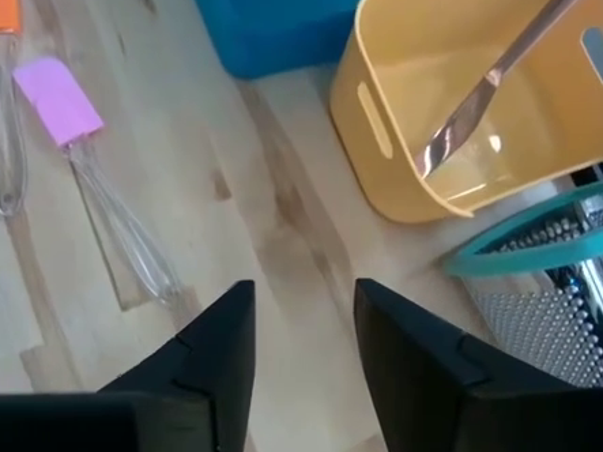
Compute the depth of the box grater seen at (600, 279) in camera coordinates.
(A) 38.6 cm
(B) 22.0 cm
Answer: B
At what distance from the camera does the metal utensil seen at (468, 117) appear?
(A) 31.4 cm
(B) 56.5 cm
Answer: A
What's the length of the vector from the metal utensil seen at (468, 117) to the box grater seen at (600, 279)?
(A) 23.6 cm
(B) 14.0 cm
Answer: B
